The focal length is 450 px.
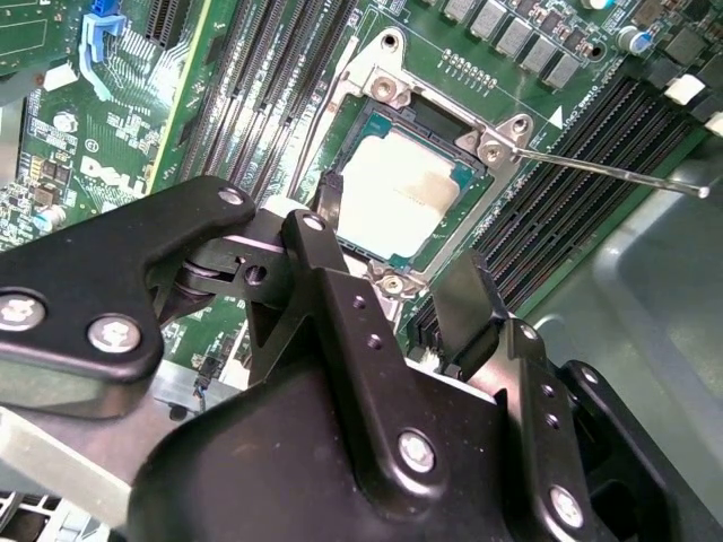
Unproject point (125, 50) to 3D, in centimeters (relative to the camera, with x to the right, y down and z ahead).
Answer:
(-8.0, -7.5, 15.2)

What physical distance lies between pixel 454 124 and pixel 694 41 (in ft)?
0.257

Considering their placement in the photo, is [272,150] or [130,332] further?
[272,150]

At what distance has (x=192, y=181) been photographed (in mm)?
102

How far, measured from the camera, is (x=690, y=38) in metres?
0.142

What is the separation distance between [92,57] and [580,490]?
0.175 metres

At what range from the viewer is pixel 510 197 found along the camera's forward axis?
179 mm

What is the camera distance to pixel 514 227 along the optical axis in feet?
0.607

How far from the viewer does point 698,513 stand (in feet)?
0.283

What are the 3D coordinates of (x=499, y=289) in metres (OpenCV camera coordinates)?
(0.063, 0.010, 0.203)

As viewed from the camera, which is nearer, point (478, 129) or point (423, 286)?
point (478, 129)

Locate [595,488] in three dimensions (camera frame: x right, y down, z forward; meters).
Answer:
(0.051, 0.048, 0.097)

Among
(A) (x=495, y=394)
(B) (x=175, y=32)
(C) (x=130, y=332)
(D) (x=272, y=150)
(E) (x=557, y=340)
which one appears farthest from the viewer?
(E) (x=557, y=340)

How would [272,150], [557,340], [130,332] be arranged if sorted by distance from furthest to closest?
[557,340]
[272,150]
[130,332]

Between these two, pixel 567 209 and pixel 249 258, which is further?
pixel 567 209

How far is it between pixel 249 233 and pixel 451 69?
0.096 m

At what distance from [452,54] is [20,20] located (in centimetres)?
12.2

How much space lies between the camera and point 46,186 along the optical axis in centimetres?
18.0

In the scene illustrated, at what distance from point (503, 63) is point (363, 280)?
10.4cm

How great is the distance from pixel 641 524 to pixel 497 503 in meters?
0.039

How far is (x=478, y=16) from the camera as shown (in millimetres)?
138

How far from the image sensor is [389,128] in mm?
159

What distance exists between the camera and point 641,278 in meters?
0.171
